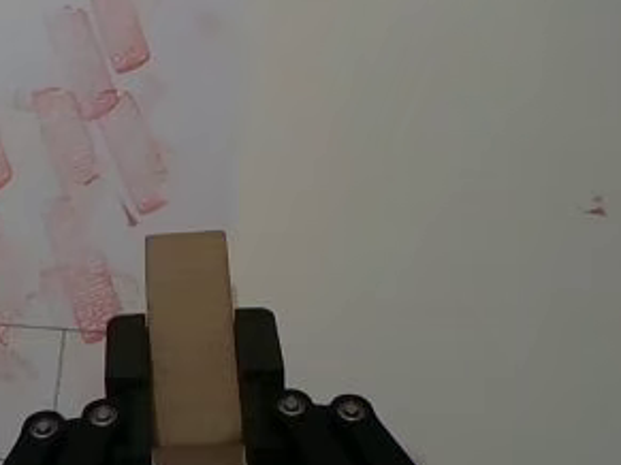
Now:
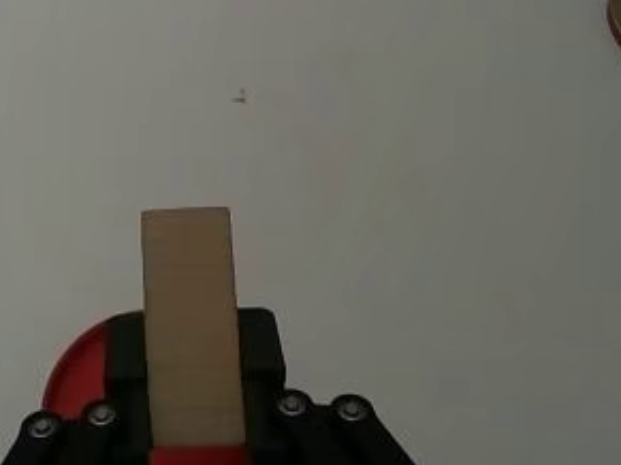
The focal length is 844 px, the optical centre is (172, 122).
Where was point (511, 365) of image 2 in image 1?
out of view
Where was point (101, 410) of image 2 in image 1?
on the gripper
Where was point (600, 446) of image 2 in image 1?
out of view
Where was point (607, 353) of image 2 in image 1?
out of view
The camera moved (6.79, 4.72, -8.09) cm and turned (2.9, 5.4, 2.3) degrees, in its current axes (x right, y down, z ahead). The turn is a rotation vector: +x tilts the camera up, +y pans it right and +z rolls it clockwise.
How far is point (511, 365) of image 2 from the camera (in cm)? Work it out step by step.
In image 1: out of view, so can't triangulate
Depth ≈ 26.6 cm
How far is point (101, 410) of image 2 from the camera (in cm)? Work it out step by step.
In image 1: it moves with the camera, so can't triangulate
Depth ≈ 15.0 cm
